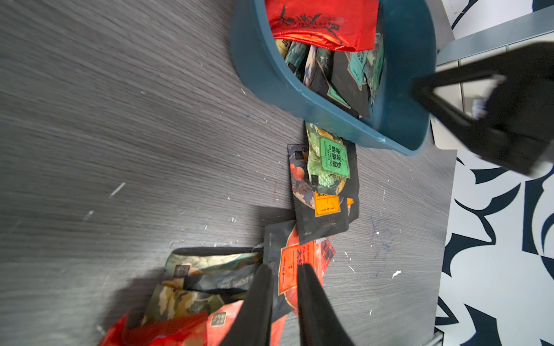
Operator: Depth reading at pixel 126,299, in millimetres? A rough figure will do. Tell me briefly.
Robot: The camera is separated from pixel 126,299 by 120 mm.
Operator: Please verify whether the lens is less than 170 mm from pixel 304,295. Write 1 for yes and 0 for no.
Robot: 1
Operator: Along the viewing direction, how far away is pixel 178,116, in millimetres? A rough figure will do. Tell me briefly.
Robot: In camera coordinates, pixel 178,116 has a depth of 133 mm.
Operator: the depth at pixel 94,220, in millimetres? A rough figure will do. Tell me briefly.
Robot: Pixel 94,220 has a depth from the camera of 110 mm.
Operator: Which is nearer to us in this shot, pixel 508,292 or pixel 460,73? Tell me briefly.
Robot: Between pixel 508,292 and pixel 460,73, the one that comes first in depth is pixel 460,73.
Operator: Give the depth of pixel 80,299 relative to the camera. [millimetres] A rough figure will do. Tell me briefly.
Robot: The distance from the camera to pixel 80,299 is 108 mm.
